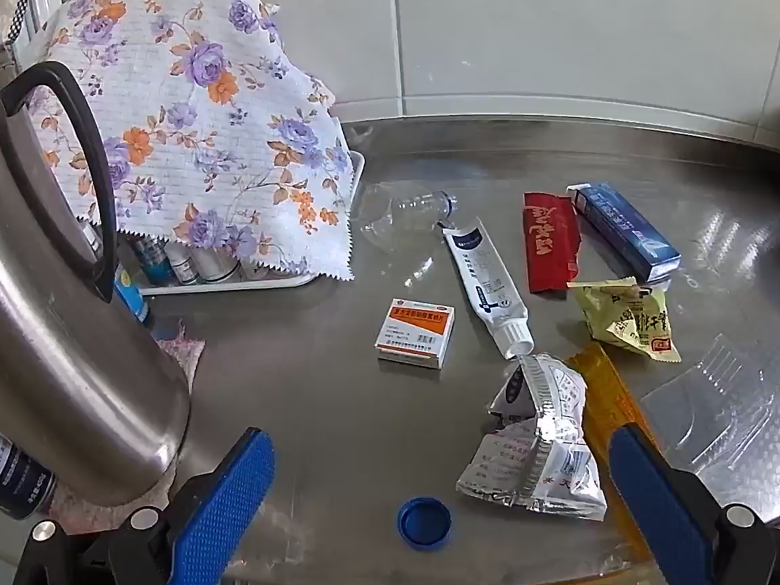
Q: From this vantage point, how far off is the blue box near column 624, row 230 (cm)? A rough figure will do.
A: It's 37 cm away.
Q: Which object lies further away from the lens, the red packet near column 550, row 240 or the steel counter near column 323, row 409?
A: Looks like the red packet.
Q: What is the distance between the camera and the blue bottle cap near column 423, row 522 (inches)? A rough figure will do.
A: That's 9 in.
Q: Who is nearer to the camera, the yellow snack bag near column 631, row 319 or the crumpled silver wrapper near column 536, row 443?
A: Should be the crumpled silver wrapper.
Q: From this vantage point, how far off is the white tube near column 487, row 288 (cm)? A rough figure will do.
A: 35 cm or so.
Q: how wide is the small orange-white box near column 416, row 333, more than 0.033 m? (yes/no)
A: yes
